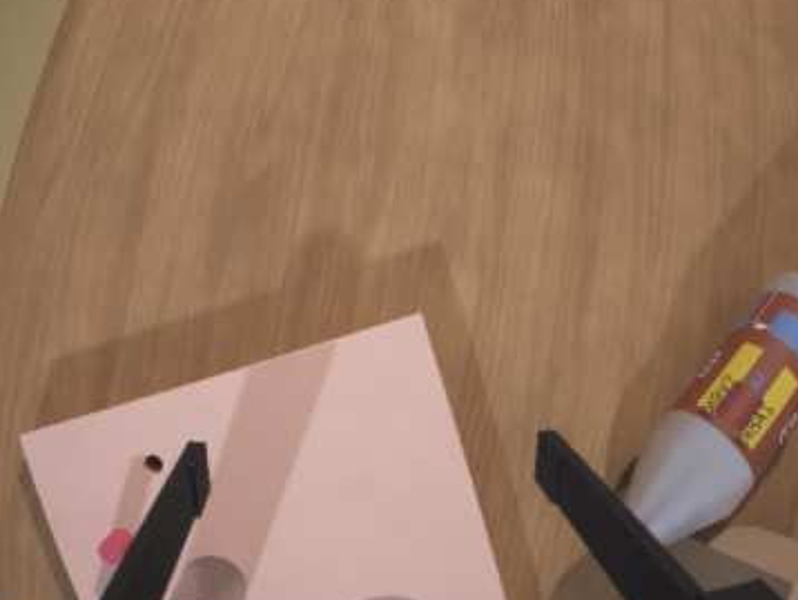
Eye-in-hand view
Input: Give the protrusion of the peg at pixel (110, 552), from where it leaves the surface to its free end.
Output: Roughly 17 millimeters.
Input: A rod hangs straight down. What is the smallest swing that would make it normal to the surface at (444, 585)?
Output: Roughly 0°.
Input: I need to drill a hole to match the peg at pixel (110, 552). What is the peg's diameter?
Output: Roughly 10 millimeters.
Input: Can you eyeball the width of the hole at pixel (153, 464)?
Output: Roughly 8 millimeters.
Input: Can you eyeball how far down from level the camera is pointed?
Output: Roughly 79°.
